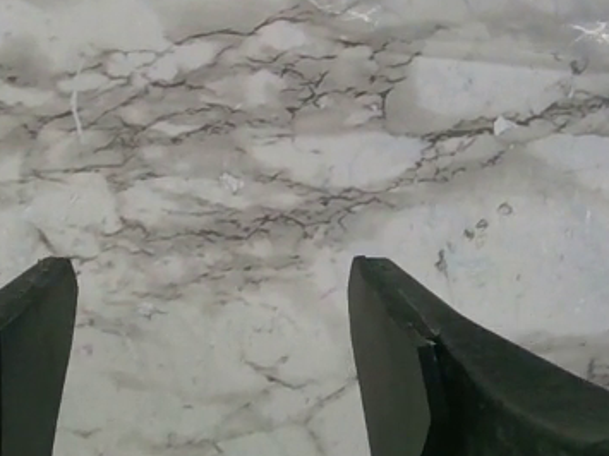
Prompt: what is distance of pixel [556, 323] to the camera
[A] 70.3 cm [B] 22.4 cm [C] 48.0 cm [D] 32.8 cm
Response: D

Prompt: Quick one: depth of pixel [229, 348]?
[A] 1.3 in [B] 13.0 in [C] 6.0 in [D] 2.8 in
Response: B

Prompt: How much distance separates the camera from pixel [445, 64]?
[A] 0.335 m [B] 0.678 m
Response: A

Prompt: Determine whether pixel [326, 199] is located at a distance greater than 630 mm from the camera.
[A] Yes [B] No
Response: B

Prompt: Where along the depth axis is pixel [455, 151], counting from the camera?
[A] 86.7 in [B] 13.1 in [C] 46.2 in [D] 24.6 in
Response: B

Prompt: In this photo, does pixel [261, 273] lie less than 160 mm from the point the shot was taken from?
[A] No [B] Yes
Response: A

